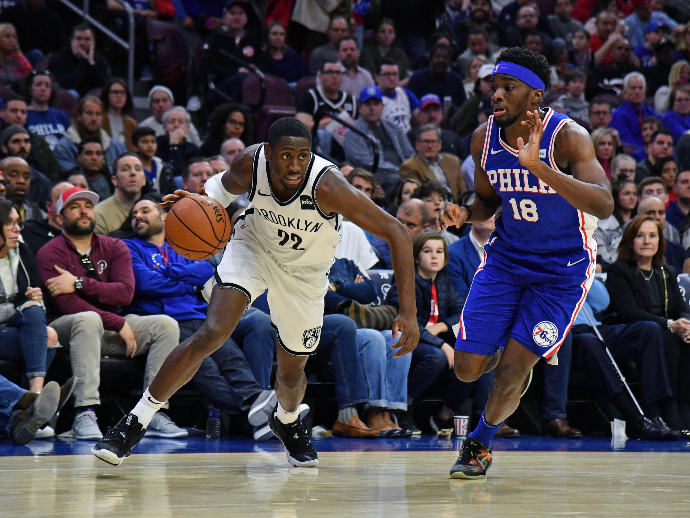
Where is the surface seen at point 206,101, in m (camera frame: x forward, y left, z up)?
(21.05, 1.64, 1.86)

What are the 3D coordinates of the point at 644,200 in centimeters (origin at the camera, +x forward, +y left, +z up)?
(1639, -277, 54)

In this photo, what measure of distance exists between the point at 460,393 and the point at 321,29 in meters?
12.1

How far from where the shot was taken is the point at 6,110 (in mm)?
16578

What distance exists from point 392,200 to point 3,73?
14.8 ft

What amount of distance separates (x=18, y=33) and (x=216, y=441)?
415 inches

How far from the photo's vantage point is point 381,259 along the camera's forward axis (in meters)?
15.4

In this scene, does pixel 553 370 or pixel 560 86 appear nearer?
pixel 553 370

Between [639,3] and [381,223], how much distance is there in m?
23.2

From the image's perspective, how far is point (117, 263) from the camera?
12.6m

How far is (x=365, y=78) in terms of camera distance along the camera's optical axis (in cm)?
2244

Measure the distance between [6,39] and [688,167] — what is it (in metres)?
7.78

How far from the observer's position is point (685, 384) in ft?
46.0

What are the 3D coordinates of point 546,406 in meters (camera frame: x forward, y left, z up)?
(13.53, -1.54, -1.13)

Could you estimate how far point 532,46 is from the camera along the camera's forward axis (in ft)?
83.2

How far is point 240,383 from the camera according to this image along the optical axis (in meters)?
12.0

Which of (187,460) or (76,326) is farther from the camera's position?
(76,326)

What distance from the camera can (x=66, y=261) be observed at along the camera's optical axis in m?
12.6

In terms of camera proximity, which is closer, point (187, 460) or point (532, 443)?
point (187, 460)

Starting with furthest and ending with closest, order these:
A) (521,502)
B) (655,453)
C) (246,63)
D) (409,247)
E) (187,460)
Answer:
(246,63) > (655,453) > (187,460) > (409,247) > (521,502)

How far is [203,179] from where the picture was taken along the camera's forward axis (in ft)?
48.4

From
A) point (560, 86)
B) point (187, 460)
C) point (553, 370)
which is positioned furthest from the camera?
point (560, 86)

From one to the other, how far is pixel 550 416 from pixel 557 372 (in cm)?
34
